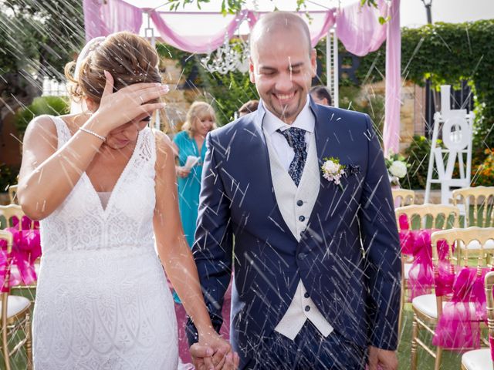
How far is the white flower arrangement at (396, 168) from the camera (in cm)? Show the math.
Opposite edges: (396, 153), (396, 186)
Real span: about 36.7 cm
Span in the image = 186 - 153 = 33 px
Focal length: about 550 px
Depth = focal length * real span / span in the image = 550 * 36.7 / 33 = 611.7 cm
